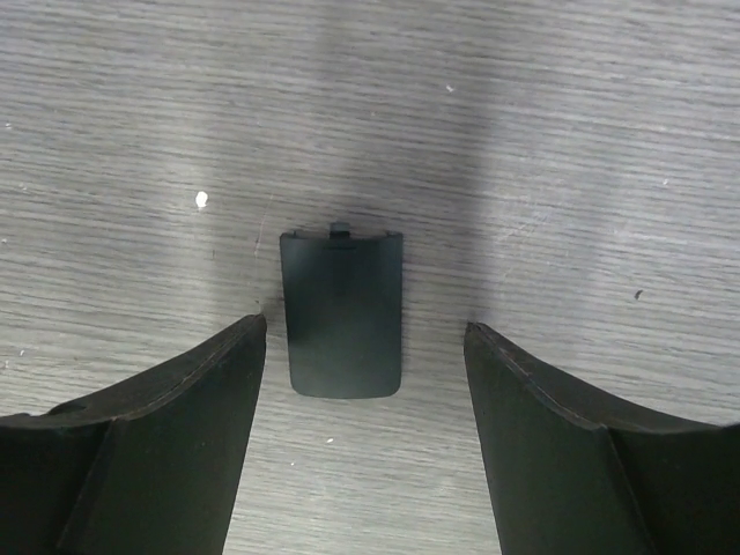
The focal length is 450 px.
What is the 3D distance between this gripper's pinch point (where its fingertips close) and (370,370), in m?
0.014

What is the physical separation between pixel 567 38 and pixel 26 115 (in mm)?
159

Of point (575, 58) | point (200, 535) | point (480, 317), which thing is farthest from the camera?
point (480, 317)

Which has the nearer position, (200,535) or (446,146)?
(200,535)

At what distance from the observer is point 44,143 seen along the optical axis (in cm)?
13.7

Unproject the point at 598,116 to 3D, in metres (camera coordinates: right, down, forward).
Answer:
(0.064, -0.046, 0.128)

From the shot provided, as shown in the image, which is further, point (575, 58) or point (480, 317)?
point (480, 317)

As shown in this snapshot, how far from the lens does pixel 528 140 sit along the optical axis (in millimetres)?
131

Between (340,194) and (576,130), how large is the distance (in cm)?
7.1

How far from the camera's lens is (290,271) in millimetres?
142

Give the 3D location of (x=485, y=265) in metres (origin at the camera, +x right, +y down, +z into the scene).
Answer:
(0.036, -0.004, 0.143)

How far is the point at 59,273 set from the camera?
0.151m

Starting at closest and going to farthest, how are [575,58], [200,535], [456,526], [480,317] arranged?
[200,535] → [575,58] → [480,317] → [456,526]

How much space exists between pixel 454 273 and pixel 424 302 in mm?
14

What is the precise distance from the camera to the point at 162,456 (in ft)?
0.258

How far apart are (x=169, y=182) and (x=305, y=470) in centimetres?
11.5

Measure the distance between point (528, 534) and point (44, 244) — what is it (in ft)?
0.537

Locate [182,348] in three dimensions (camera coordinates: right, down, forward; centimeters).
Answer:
(-6.6, 2.5, 15.8)

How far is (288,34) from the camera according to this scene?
0.125m

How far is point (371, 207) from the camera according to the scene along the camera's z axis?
0.139 meters

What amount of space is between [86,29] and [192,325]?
93 mm

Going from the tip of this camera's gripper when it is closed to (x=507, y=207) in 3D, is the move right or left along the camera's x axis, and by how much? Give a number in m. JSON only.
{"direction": "right", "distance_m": 0.044}

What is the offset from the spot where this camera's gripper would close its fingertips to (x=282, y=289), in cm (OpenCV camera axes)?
(-2.7, -1.4, 0.0)

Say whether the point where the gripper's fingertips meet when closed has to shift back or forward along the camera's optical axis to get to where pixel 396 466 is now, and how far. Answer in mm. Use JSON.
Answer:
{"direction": "forward", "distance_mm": 20}

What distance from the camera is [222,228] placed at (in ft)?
0.471

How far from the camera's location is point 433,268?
0.144 meters

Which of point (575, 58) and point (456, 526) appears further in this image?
point (456, 526)
